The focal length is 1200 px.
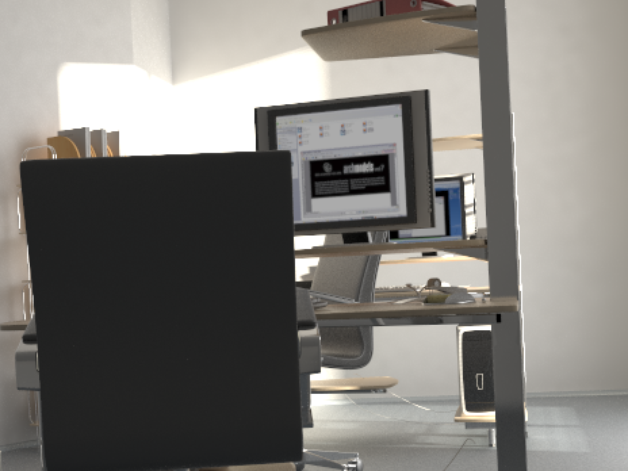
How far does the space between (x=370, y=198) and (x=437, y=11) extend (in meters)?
0.56

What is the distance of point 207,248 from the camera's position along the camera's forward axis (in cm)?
222

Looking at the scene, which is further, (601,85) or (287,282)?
(601,85)

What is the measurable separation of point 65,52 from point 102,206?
4.82 metres

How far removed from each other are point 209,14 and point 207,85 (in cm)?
47

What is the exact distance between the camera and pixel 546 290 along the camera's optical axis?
7553 millimetres

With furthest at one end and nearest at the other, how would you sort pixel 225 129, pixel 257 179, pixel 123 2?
pixel 225 129 > pixel 123 2 > pixel 257 179

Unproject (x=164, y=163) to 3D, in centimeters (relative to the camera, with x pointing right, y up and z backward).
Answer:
(-27, 13, -218)

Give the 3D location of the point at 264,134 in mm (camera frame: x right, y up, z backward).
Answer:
(-140, 286, -3452)

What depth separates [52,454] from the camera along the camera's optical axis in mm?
2243

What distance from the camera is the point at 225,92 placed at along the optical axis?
795cm

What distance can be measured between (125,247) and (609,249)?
18.8 feet

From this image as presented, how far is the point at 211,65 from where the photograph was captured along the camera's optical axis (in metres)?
7.97

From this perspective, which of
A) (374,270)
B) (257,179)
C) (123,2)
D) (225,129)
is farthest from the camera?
(225,129)

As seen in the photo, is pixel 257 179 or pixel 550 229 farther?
pixel 550 229

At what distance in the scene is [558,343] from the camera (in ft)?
24.7

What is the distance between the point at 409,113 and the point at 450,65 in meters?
4.53

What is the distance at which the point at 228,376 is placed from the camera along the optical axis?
7.42ft

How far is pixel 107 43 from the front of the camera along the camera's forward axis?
7.07 meters

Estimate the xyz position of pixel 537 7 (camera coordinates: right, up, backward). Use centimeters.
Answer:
(141, 143, -761)

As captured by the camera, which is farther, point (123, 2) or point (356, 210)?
point (123, 2)

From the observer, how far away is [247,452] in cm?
228

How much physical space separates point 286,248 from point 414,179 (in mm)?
1109
